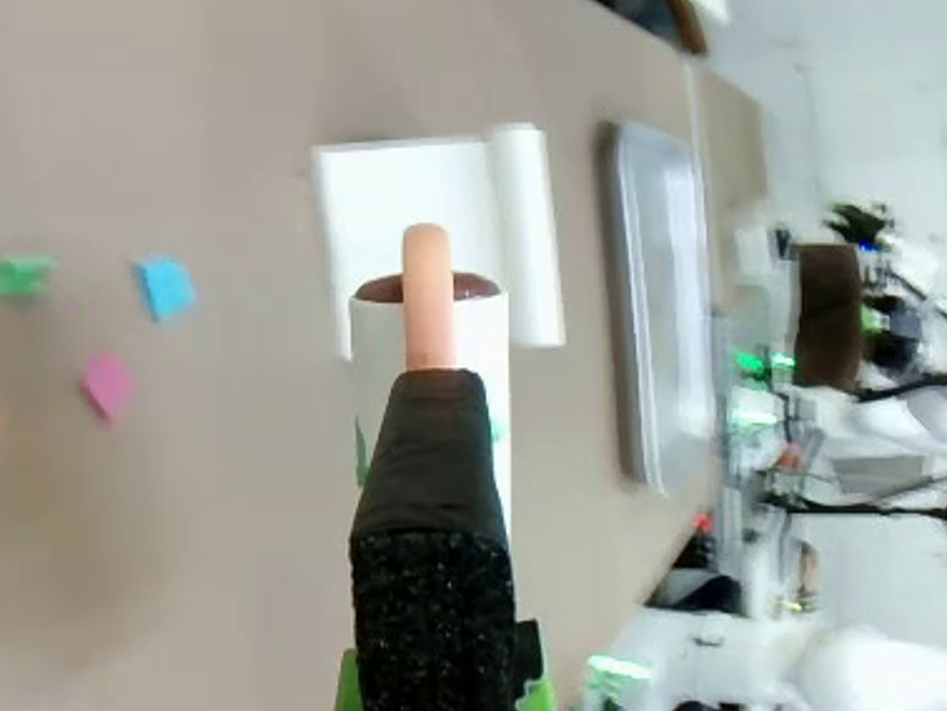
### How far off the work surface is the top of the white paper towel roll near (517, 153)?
8.8 centimetres.

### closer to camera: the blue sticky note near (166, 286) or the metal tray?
The blue sticky note.

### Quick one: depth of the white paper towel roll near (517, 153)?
42.6 centimetres.

